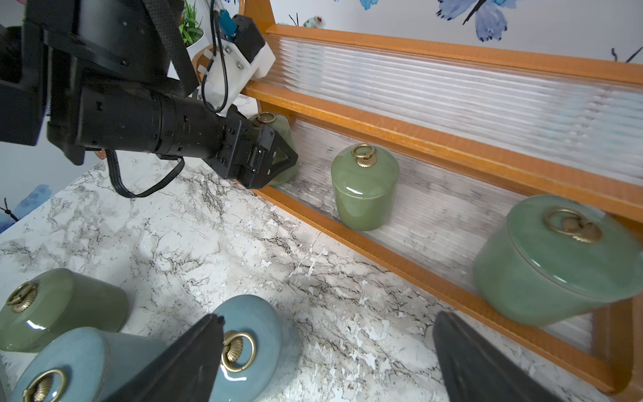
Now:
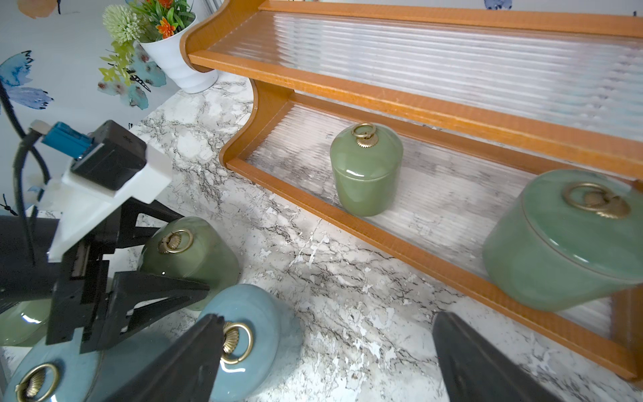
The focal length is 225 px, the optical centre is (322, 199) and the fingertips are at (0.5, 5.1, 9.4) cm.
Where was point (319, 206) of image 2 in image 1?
[319, 219]
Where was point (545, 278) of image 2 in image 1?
[528, 296]
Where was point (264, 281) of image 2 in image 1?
[264, 291]
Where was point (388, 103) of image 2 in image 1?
[386, 131]
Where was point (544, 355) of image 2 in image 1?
[530, 368]
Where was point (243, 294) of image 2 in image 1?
[245, 304]
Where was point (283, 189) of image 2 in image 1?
[284, 202]
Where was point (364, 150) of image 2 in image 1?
[363, 169]
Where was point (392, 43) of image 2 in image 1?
[389, 71]
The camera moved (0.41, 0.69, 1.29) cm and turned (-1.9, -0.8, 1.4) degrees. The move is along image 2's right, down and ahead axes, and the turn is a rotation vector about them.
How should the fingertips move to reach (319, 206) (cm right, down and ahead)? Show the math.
Same point in image 1: (319, 219)
Lens distortion: small
With the camera's turn undone = (319, 219) rotated by (1.9, 0.8, -1.4) degrees = (323, 212)
Shift in y = 212 - 206 = 6 px, too small to triangulate
Depth ≈ 28.9 cm
Right of the camera = (x - centre x) × depth / focal length = (319 - 322) × 28.9 / 225 = -0.4 cm
Down from the camera = (y - centre y) × depth / focal length = (206 - 199) × 28.9 / 225 = 0.9 cm
Offset = (right, down, depth) - fingertips = (-0.4, 0.9, 28.9) - (0.5, 5.1, 9.4) = (-0.9, -4.2, 19.5) cm
Between the fingers? no
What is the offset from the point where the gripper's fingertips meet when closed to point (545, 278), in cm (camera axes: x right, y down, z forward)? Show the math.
Same point in image 1: (528, 296)
Lens distortion: small, but non-square pixels can throw off triangulation
Depth ≈ 16.4 cm
Right of the camera ≈ 16.2 cm
Down from the camera ≈ 5.4 cm
Offset = (right, down, depth) - fingertips = (16.2, 5.4, 16.4) - (0.5, 5.1, 9.4) = (15.7, 0.3, 7.0) cm
Between the fingers? no
